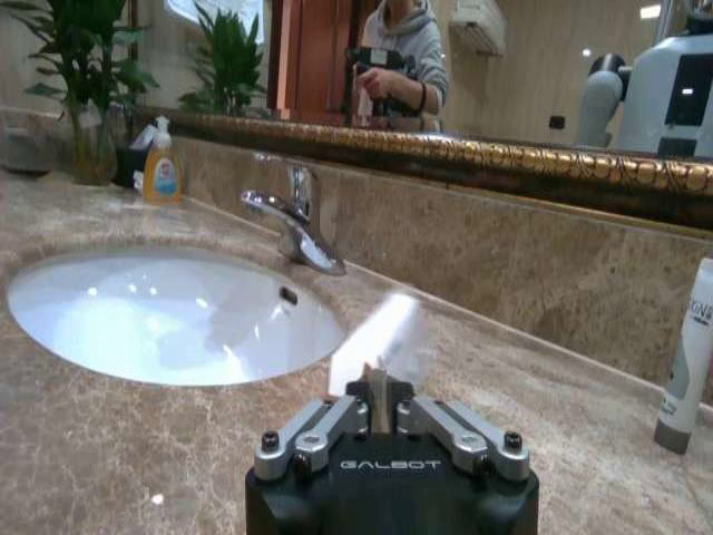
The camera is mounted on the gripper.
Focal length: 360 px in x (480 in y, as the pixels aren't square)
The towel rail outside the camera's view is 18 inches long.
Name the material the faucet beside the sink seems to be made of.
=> Shiny chrome-plated metal
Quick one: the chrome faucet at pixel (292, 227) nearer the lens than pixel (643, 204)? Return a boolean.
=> False
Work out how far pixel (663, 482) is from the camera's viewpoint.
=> Roughly 25.1 centimetres from the viewpoint.
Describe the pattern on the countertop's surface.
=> Brown marbled veining
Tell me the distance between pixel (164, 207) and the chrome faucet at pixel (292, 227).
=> Straight line: 45.4 centimetres.
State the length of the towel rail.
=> The towel rail is 18 inches long.
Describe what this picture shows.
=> A robot gripper holds a blurry white object over a stone bathroom counter with a sink, a faucet, a soap bottle and a tube, below a mirror reflecting a person.
